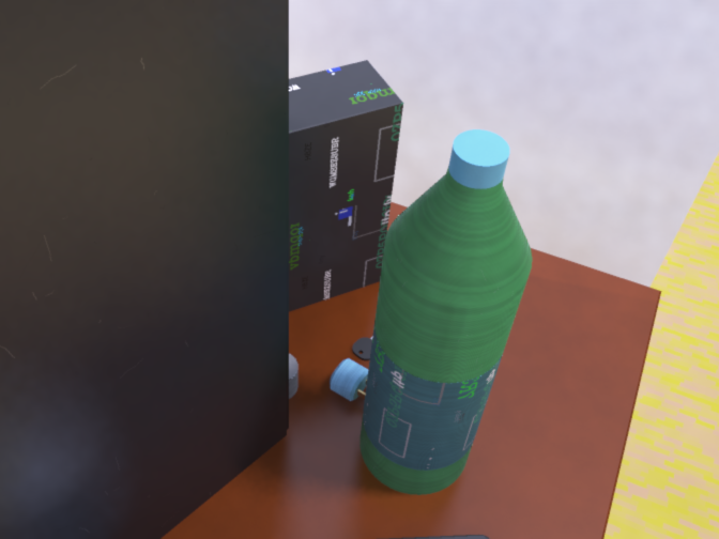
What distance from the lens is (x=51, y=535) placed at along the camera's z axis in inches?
18.96

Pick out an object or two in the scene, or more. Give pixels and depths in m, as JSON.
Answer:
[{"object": "bottle", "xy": [443, 319], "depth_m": 0.473}, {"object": "plug", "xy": [349, 380], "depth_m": 0.672}]

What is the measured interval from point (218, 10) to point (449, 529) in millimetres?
431

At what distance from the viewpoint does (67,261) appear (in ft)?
1.186

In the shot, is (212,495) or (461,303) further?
(212,495)

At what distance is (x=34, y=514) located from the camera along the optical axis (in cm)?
45.6

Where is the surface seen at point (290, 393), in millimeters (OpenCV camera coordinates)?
(-58, 103, 679)

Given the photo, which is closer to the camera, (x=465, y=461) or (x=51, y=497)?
(x=51, y=497)

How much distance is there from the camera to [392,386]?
0.545 m

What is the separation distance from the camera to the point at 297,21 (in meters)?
0.919

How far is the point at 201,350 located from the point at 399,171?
57.1 cm

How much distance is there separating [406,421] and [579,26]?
0.449 m

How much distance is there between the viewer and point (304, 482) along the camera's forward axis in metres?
0.634

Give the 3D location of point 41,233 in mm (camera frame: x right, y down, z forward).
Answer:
(-135, -15, 340)

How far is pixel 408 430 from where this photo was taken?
0.569 meters

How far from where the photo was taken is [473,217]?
0.444 metres

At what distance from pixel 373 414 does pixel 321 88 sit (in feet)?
0.825

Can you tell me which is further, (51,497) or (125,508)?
(125,508)
